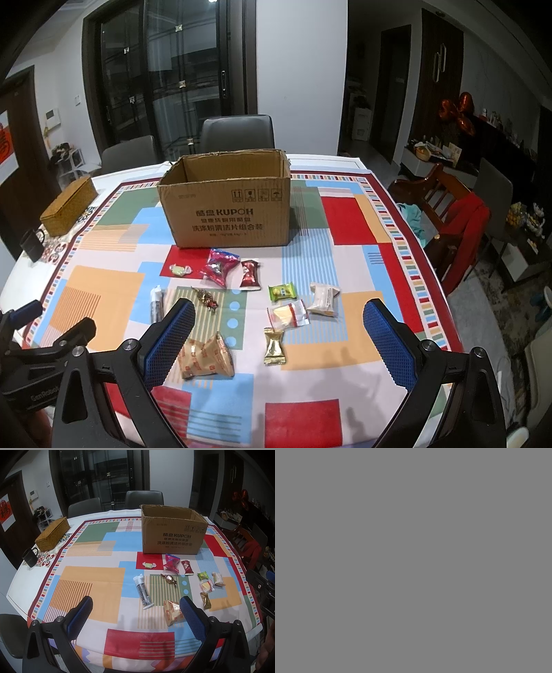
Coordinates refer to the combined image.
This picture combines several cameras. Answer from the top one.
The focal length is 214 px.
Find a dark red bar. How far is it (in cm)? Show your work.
Location: (249, 273)
Opposite edges: (250, 259), (250, 290)
Size in pixels = 290 − 259 = 31 px
Physical size ≈ 5.4 cm
Distance = focal length × physical size / size in pixels = 214 × 5.4 / 31 = 37.3 cm
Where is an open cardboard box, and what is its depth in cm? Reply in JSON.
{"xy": [227, 210], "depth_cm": 35.2}
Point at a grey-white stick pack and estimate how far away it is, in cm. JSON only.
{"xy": [156, 303], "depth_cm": 30.5}
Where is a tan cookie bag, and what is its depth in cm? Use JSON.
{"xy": [206, 357], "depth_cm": 23.1}
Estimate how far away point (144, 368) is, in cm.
5.5
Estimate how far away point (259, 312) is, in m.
0.320
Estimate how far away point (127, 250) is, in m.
0.407
